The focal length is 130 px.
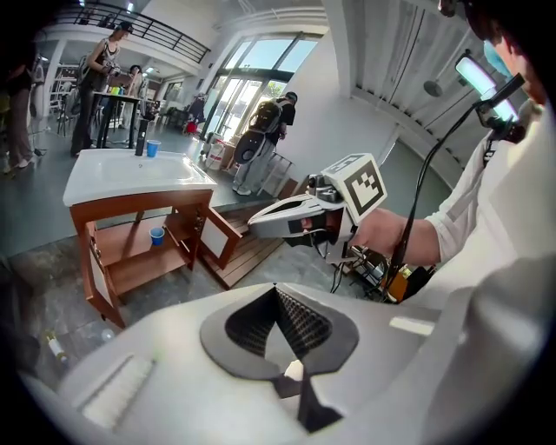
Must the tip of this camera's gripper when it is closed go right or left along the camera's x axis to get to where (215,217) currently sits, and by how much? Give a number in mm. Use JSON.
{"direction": "left", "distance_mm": 314}

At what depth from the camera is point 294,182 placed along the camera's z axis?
2446mm

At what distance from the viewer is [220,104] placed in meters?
3.218

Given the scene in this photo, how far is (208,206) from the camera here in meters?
0.610

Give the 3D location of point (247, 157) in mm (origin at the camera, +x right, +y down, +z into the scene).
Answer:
(-337, -701, 1371)

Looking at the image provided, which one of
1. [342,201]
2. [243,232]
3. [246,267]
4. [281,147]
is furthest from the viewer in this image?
[281,147]

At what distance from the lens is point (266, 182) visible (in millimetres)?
2102

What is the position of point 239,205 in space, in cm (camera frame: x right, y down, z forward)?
(-48.8, -18.8, 164.6)

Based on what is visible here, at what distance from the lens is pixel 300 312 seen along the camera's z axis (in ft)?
0.242

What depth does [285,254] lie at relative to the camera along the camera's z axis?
1702mm

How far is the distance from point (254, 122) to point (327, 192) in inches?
65.34

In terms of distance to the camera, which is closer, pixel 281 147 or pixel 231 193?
pixel 231 193

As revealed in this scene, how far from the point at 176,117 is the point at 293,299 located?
5.742 metres

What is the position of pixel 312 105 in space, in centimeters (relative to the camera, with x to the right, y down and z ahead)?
(67.9, -221.9, 201.2)

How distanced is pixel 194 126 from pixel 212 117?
662mm

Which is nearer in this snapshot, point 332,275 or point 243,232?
point 243,232

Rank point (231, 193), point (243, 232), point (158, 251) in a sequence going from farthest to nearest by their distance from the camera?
point (231, 193) → point (243, 232) → point (158, 251)

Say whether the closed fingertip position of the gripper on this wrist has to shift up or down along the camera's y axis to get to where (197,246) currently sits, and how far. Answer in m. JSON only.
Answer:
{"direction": "down", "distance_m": 0.123}

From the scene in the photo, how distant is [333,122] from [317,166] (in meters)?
0.893

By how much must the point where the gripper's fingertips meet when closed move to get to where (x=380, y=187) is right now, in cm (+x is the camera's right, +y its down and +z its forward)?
(10.9, -9.0, 1.3)

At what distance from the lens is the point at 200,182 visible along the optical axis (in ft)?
1.705

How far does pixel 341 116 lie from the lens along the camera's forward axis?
6.191 ft

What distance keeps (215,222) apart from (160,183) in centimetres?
30.8

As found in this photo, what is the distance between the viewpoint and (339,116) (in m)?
1.901

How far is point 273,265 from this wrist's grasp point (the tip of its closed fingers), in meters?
1.403

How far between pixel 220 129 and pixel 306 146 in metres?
2.927

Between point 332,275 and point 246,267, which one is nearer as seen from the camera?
point 246,267
